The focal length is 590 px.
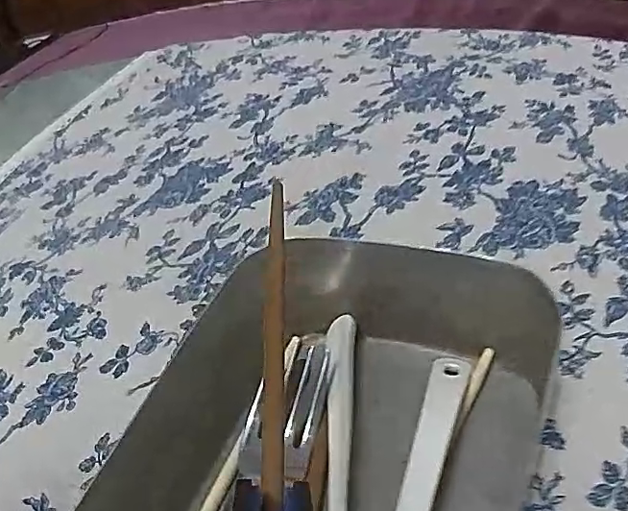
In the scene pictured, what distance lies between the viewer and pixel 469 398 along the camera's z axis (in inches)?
8.26

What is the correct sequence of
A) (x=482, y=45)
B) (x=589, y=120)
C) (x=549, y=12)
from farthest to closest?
(x=549, y=12) > (x=482, y=45) > (x=589, y=120)

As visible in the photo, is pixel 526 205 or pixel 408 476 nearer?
pixel 408 476

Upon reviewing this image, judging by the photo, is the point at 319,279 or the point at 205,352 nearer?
the point at 205,352

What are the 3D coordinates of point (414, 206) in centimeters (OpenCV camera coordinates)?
(5.5, -2.8, 32.5)

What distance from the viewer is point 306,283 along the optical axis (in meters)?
0.240

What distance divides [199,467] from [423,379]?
95 millimetres

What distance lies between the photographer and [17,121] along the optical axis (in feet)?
2.109

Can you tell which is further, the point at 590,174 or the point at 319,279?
the point at 590,174

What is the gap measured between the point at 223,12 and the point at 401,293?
1.122 meters

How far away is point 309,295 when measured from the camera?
244 millimetres

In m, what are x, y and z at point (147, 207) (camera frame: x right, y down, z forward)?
(-0.112, -0.034, 0.389)

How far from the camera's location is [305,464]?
207mm

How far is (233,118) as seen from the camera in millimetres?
468

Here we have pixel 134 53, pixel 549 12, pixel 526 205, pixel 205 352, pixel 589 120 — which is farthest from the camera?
pixel 134 53

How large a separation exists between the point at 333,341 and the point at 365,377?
2.0 cm

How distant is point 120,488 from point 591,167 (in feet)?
0.995

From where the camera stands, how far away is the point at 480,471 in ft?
0.640

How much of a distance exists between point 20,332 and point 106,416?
0.108 metres

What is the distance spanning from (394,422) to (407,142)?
0.704 feet

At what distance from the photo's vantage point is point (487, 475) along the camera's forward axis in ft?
0.634

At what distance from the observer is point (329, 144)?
15.71 inches

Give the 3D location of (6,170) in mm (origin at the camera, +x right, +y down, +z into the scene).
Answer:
(-297, -93, 521)
